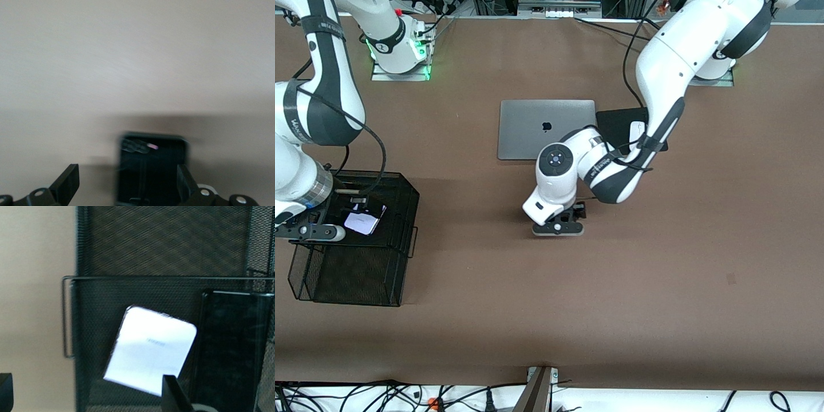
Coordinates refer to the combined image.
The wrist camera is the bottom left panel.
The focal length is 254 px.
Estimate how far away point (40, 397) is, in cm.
42.4
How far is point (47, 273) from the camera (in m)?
0.39
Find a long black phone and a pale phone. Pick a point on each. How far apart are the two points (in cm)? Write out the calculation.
Long black phone: at (229, 353), depth: about 26.5 cm
Pale phone: at (150, 350), depth: about 26.6 cm
Offset across the image: about 8.4 cm
Depth offset = 26.6 - 26.5 = 0.1 cm
Total distance = sqrt(offset across the image^2 + depth offset^2) = sqrt(8.4^2 + 0.1^2) = 8.4 cm
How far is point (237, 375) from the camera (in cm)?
26.9
